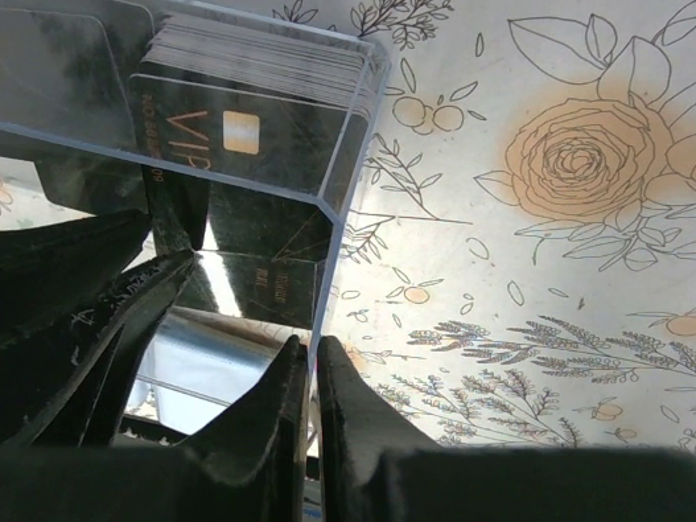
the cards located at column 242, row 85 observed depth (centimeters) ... 13
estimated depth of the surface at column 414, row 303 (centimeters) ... 22
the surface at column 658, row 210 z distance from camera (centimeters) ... 16
